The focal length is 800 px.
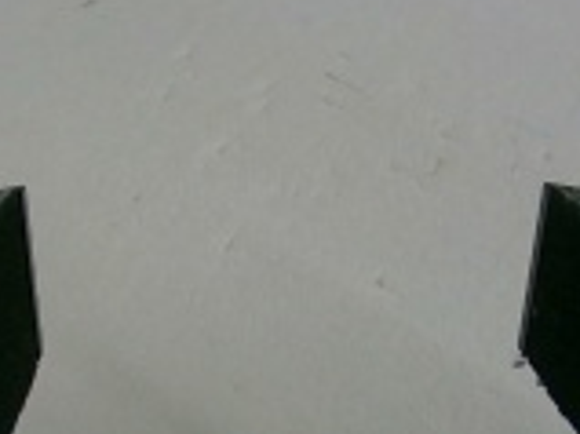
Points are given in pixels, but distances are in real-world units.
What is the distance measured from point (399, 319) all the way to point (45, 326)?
82 mm

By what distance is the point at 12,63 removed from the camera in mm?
239

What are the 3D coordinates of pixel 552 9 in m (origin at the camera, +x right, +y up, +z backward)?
(0.082, 0.065, -0.265)

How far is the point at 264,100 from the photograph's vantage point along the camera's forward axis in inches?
9.14

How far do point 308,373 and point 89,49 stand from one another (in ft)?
0.425

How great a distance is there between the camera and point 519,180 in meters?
0.216

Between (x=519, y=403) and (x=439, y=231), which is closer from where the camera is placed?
(x=519, y=403)

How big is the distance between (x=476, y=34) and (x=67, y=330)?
0.155 m

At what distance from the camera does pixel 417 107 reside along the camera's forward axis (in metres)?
0.233

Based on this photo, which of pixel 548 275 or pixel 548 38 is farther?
pixel 548 38

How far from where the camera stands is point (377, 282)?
0.629 feet

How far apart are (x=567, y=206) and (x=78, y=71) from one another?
0.172m

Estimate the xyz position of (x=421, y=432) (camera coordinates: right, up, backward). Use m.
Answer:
(0.027, -0.045, -0.167)

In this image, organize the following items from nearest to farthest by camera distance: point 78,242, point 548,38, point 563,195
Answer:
point 563,195, point 78,242, point 548,38

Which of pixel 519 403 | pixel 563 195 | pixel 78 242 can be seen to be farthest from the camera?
pixel 78 242

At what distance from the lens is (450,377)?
176 millimetres

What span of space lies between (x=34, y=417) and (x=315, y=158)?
10.0 centimetres

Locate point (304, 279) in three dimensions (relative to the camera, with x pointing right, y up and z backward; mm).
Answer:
(3, -15, -191)

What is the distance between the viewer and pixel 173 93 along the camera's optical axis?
0.233 meters

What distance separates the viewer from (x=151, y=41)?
248 mm

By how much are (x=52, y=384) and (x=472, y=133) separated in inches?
5.18

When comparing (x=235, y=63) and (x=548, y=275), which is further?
(x=235, y=63)

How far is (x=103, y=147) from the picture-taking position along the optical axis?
0.217 m
